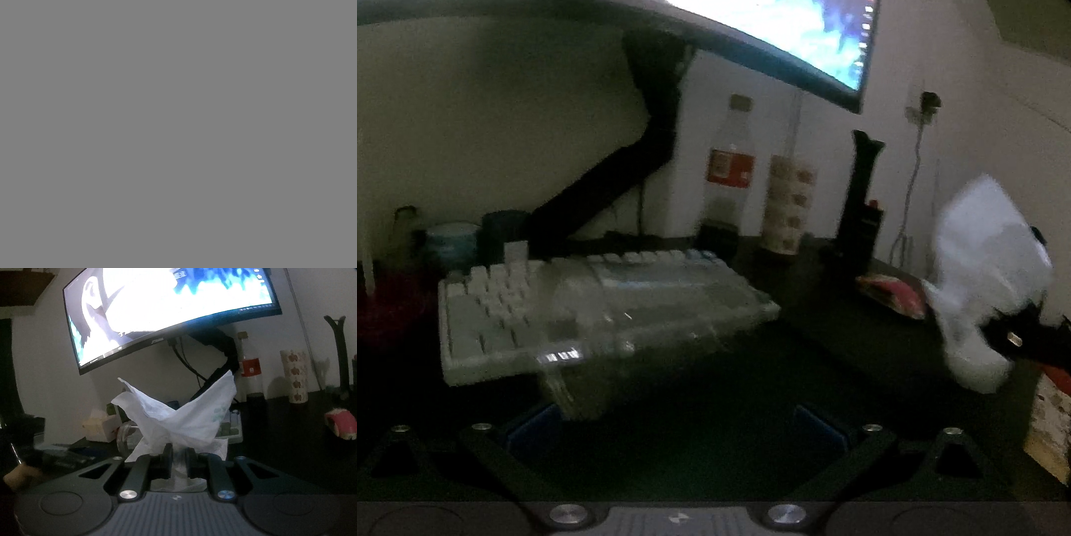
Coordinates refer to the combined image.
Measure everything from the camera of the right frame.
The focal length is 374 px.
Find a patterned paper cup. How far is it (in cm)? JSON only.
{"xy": [789, 205], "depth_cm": 54.6}
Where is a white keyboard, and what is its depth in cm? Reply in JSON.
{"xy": [493, 310], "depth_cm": 25.7}
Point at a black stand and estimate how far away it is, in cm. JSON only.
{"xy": [860, 202], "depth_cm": 64.3}
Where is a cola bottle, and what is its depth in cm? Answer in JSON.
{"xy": [730, 191], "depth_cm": 46.8}
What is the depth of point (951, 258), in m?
0.147
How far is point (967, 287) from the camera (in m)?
0.145
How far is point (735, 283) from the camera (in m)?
0.389
